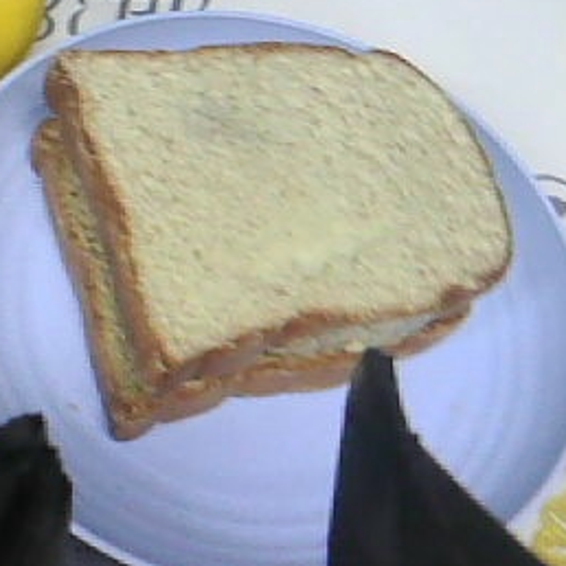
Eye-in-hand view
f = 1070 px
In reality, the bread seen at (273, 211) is 0.147 m wide.
